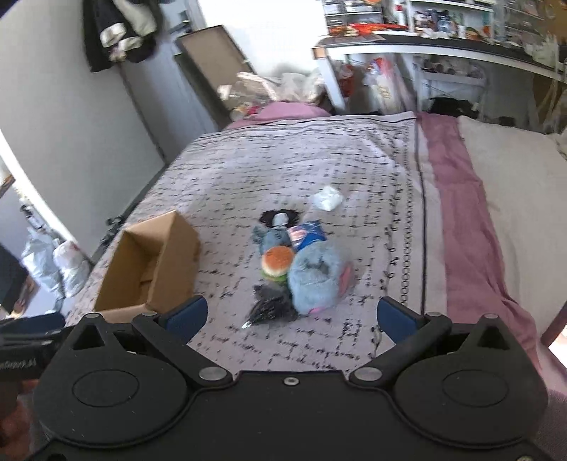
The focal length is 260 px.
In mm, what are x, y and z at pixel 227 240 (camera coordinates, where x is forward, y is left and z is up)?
(492, 120, -12)

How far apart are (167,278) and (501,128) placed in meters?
0.90

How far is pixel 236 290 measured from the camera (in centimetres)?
40.9

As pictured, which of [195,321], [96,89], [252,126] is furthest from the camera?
[96,89]

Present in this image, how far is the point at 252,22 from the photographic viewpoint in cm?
94.4

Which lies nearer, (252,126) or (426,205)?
(426,205)

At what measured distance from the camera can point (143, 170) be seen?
1.66m

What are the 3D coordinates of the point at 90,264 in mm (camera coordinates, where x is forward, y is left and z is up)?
(1300, 1255, -188)

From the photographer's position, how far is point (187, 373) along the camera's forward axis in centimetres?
5.4

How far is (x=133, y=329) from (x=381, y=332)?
0.31 metres

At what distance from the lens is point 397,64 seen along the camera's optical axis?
91.7 cm

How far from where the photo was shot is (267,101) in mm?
945

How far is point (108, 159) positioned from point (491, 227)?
6.164 ft

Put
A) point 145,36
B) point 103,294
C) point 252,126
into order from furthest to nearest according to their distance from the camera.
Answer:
point 145,36, point 252,126, point 103,294

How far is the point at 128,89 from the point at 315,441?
204.5cm

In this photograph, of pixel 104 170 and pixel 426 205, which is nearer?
pixel 426 205

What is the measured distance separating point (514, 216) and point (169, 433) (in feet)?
1.83

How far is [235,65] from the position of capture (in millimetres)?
1076

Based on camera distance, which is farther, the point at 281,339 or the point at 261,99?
the point at 261,99

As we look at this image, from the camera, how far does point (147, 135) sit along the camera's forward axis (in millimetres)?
1636

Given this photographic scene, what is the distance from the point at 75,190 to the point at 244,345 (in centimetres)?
151.9

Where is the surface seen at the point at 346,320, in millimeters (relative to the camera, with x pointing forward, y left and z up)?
(335, -73, -116)

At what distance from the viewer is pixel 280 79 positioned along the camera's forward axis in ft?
3.31
